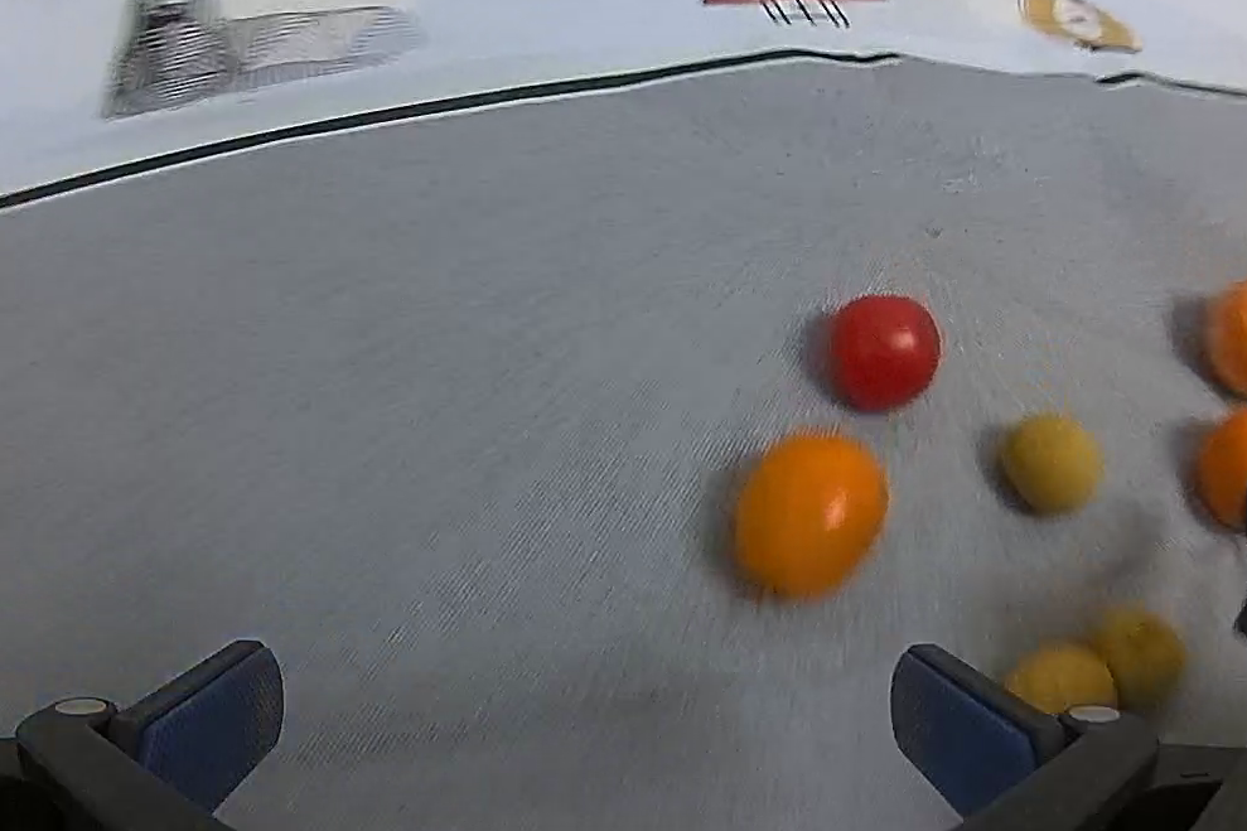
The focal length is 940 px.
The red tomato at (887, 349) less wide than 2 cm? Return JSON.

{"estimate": false}

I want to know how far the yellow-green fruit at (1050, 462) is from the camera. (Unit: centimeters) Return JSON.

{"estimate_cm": 22}

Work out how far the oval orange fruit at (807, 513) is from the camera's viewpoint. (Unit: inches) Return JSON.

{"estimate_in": 8}

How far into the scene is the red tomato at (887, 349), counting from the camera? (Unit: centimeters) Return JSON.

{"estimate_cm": 23}

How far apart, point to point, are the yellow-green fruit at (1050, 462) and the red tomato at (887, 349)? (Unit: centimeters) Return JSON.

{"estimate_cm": 5}

